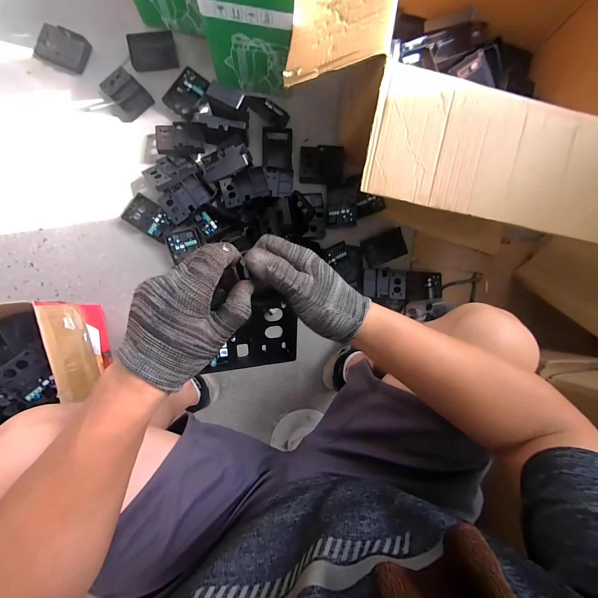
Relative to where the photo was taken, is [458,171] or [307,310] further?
[458,171]

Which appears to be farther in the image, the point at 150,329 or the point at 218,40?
the point at 218,40

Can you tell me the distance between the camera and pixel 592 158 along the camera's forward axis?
19.81 inches

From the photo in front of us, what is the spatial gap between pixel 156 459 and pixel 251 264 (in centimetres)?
30.2

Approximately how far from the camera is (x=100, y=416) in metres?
0.217

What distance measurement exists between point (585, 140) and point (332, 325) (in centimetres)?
63.9

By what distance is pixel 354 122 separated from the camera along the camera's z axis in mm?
690

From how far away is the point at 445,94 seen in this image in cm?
47.1

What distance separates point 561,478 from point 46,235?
108.4cm

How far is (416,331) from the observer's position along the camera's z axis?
0.897ft

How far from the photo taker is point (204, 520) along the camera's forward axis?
1.162ft

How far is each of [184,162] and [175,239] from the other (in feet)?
0.691

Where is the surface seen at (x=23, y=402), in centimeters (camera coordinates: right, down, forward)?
(-58.8, 22.1, 56.9)

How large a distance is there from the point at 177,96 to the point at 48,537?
3.076 ft

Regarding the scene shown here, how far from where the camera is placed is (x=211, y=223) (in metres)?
0.726

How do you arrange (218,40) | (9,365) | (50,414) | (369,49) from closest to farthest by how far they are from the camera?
(50,414), (369,49), (9,365), (218,40)

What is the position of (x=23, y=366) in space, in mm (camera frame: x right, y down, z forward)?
(-592, 144, 574)

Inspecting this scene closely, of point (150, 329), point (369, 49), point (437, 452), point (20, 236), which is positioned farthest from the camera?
point (20, 236)

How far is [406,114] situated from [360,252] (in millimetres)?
376

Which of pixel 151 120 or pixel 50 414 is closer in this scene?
pixel 50 414

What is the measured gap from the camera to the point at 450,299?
813mm

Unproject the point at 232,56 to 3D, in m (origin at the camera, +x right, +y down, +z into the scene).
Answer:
(-0.167, -0.606, 0.669)

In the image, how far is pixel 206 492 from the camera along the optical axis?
0.373 m
